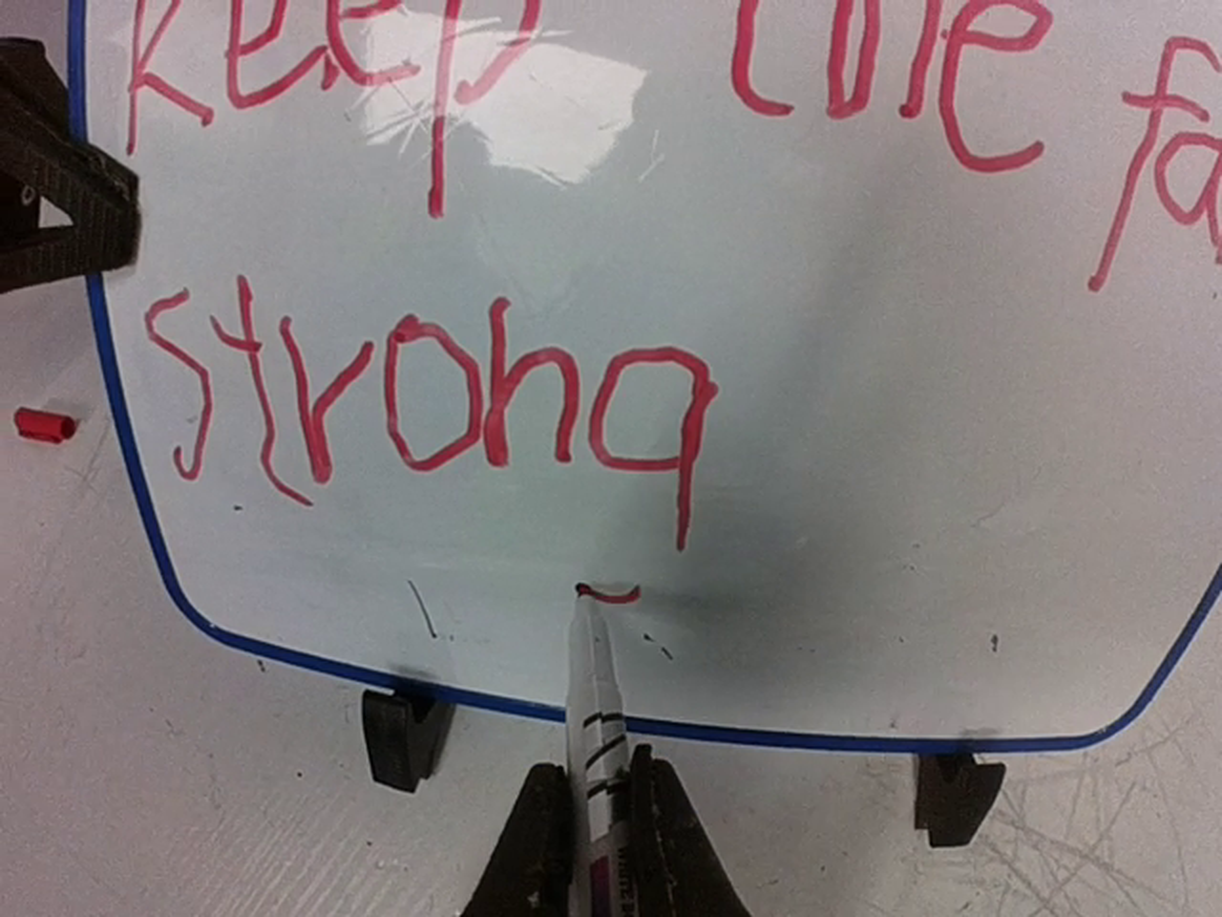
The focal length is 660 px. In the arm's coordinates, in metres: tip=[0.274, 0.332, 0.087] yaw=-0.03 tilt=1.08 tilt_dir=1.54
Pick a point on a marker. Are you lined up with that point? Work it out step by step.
Marker: at (604, 893)
Going straight down, the gripper lands at: (610, 794)
Offset right in the picture ≈ -0.002 m
Offset up in the picture ≈ -0.015 m
Picture right, in the arm's axes = (cos(yaw), sin(yaw)) = (cos(-0.03), sin(-0.03)) = (1.000, -0.030)
Picture up, in the arm's axes = (-sin(yaw), cos(yaw)) = (0.030, 1.000)
Move = offset right · picture right + offset up · picture up = -0.002 · (1.000, -0.030) + (-0.015) · (0.030, 1.000) = (-0.002, -0.015) m
New position = tip + move = (0.274, 0.332) + (-0.002, -0.015) = (0.272, 0.317) m
Distance to move = √((-0.002)² + (-0.015)²) = 0.015 m
Lined up (within 0.02 m)? 0.015 < 0.02, so yes
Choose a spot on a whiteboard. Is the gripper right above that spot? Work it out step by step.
Whiteboard: at (795, 319)
Going straight down, the gripper lands at: (610, 794)
Offset right in the picture ≈ 0.031 m
Offset up in the picture ≈ 0.068 m
Picture right, in the arm's axes = (cos(yaw), sin(yaw)) = (cos(-0.03), sin(-0.03)) = (1.000, -0.030)
Picture up, in the arm's axes = (-sin(yaw), cos(yaw)) = (0.030, 1.000)
Move = offset right · picture right + offset up · picture up = 0.031 · (1.000, -0.030) + 0.068 · (0.030, 1.000) = (0.033, 0.067) m
New position = tip + move = (0.274, 0.332) + (0.033, 0.067) = (0.307, 0.399) m
Distance to move = √(0.033² + 0.067²) = 0.075 m
Lined up (within 0.02 m)? 0.075 ≥ 0.02, so no
